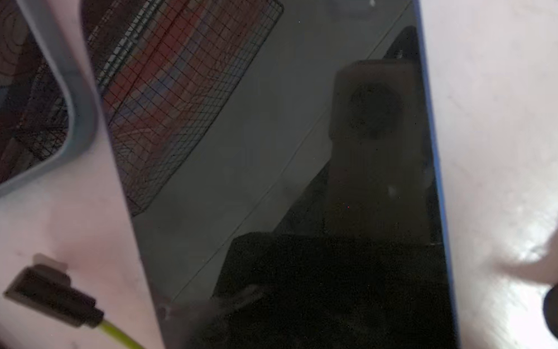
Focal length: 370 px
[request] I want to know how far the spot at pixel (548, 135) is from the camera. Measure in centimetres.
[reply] Maybe 7.5 cm.
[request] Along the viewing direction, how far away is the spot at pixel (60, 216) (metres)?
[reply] 0.107 m.
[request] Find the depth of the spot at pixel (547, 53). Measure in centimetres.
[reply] It's roughly 7.3 cm from the lens.
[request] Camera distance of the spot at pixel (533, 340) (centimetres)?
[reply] It's roughly 8.2 cm from the lens.
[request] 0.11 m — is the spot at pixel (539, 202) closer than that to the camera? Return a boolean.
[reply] true
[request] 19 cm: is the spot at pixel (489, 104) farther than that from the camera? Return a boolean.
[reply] false
